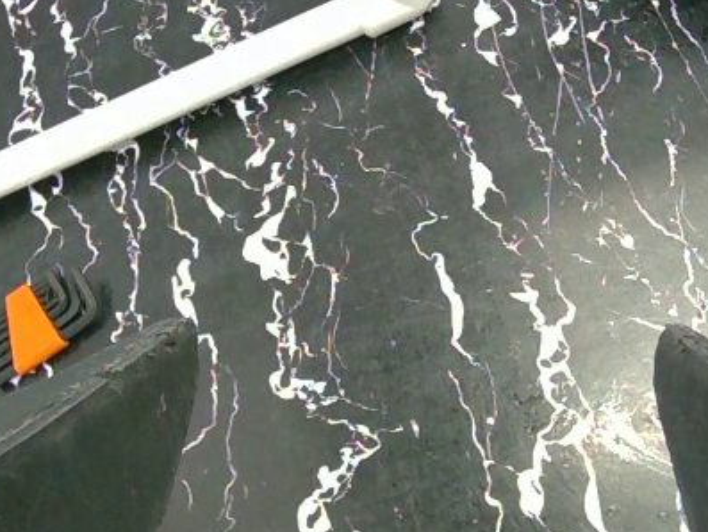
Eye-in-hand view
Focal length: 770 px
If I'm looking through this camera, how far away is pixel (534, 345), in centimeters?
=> About 37.1 cm
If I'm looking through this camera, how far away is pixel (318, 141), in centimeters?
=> About 45.5 cm
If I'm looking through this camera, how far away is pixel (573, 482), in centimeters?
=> About 34.4 cm
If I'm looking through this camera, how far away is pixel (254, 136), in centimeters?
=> About 47.3 cm
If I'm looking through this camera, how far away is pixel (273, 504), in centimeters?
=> About 38.8 cm
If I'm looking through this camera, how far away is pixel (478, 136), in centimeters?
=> About 42.2 cm
